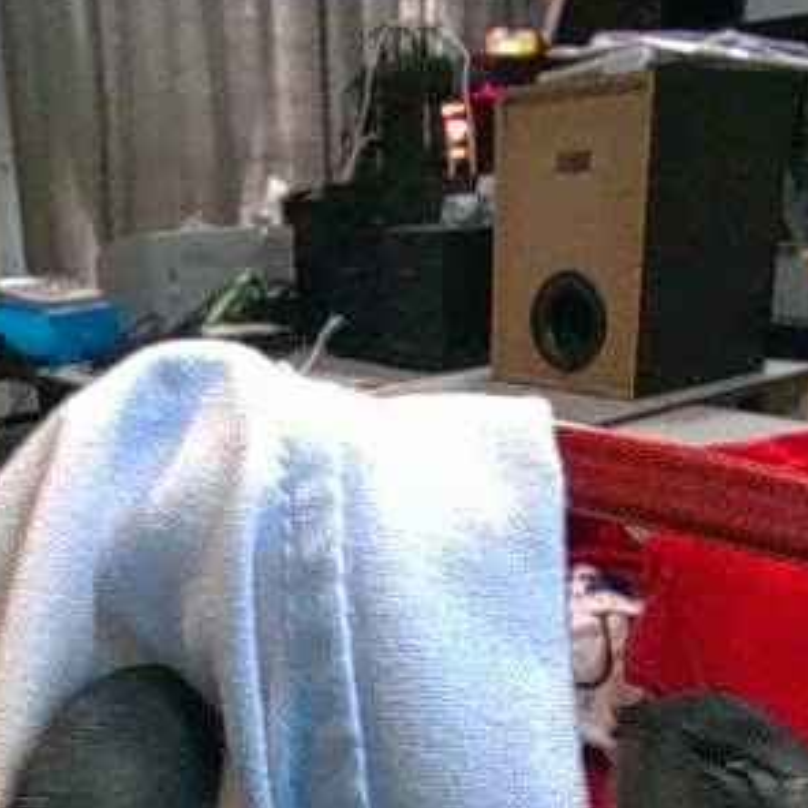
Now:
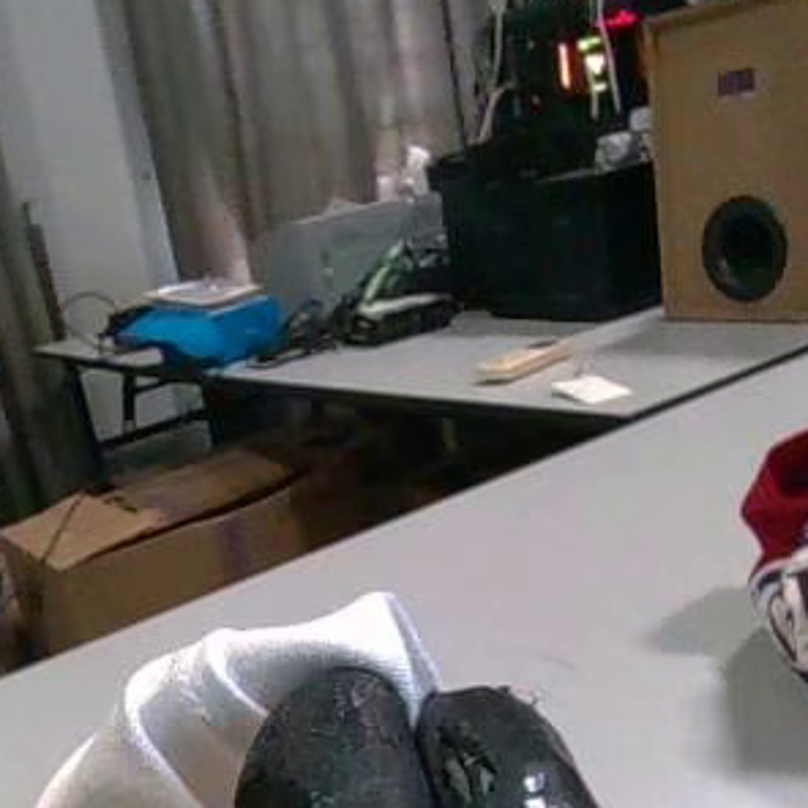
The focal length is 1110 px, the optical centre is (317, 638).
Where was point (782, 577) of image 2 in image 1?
hidden
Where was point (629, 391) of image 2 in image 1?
hidden
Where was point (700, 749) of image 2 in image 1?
hidden
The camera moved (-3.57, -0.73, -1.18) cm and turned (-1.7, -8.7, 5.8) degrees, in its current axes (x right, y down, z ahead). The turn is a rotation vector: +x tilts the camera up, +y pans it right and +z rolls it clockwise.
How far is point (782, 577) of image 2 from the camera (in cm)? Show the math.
Same point in image 1: hidden, so can't triangulate
Depth by eye: about 51.3 cm
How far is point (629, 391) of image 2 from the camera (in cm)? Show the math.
Same point in image 1: hidden, so can't triangulate
Depth by eye: about 106.4 cm
